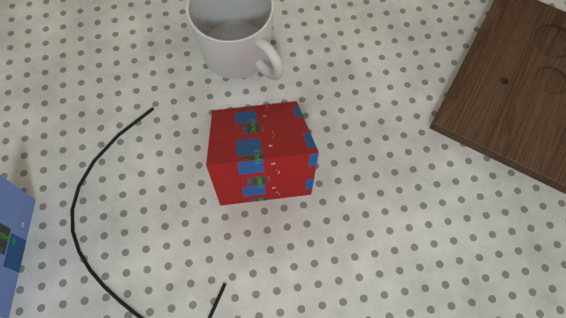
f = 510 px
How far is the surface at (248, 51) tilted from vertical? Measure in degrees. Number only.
4
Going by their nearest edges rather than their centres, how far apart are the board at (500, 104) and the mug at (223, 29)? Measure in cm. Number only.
15.2
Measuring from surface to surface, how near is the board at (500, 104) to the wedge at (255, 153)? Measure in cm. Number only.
12.6
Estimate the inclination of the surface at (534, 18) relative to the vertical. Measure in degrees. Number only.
90
